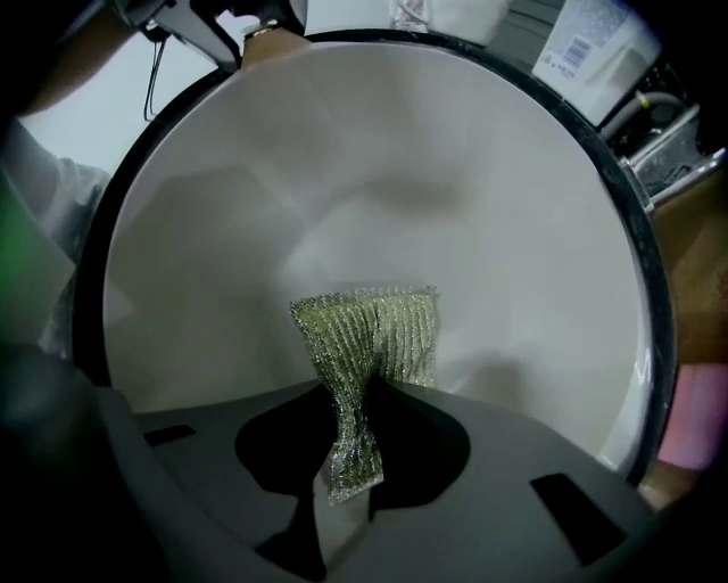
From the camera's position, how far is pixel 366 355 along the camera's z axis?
0.10 metres

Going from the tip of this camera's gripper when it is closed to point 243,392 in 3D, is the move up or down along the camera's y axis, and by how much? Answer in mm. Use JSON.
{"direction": "down", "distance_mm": 27}

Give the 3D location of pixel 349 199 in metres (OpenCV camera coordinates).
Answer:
(-0.009, -0.074, 0.132)

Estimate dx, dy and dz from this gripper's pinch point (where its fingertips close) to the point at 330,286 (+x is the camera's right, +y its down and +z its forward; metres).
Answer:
(-0.016, -0.056, 0.020)

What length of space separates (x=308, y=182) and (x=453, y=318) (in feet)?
0.49

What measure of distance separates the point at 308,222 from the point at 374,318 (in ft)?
0.30

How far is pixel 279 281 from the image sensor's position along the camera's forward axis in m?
0.13

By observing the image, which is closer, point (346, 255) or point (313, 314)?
point (313, 314)

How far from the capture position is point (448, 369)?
4.14 inches

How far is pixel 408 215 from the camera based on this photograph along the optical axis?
128mm

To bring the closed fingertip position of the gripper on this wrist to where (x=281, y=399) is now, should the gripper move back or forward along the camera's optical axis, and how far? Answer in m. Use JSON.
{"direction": "back", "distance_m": 0.039}

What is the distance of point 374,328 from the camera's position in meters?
0.11

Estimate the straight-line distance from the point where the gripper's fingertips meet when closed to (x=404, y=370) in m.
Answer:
0.04

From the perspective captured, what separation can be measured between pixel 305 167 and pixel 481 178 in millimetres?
139

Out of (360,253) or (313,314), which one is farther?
(360,253)

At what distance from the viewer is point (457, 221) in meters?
0.12

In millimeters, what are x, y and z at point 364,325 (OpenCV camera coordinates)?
(2, 21, 103)

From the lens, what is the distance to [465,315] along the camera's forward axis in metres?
0.11

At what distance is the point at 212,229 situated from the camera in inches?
4.74

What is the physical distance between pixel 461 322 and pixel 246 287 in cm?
16.2

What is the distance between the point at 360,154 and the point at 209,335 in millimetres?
187

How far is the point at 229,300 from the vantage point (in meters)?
0.12

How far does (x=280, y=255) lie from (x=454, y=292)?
0.13m

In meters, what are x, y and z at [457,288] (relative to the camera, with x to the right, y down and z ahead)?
(0.068, -0.001, 0.113)
